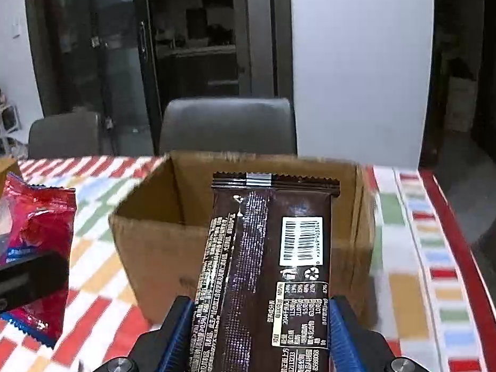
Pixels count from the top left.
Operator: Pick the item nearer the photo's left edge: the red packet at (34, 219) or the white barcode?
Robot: The red packet.
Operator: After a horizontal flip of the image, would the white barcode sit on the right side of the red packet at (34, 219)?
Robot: No.
